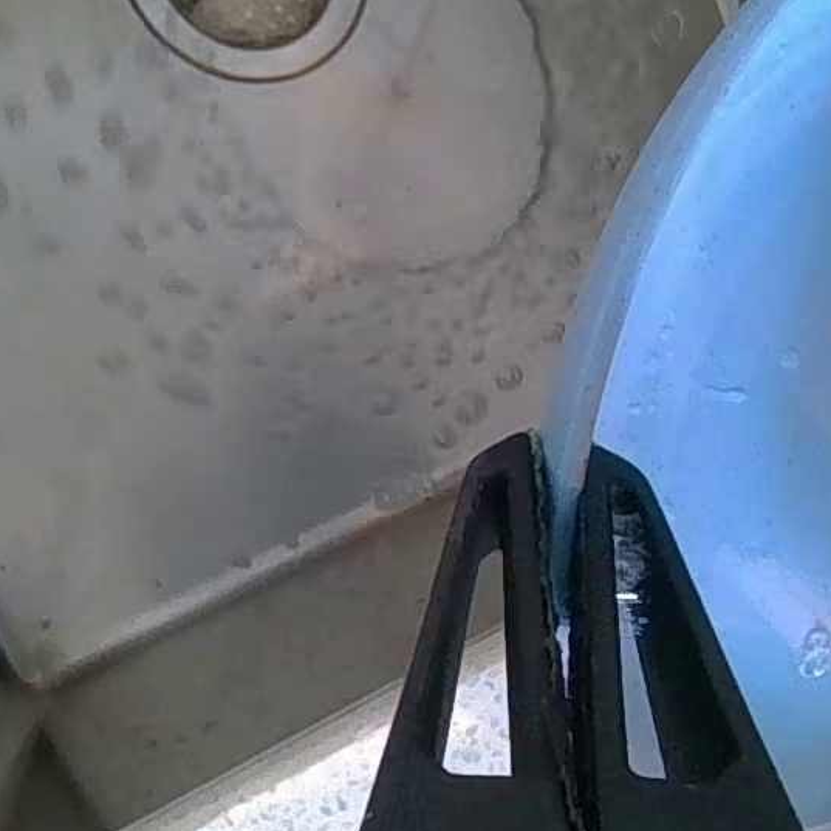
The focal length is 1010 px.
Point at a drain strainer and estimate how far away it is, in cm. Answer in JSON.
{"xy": [251, 6], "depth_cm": 47.4}
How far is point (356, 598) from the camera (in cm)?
44.3
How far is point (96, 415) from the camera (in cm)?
45.6
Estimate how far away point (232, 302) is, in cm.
47.4
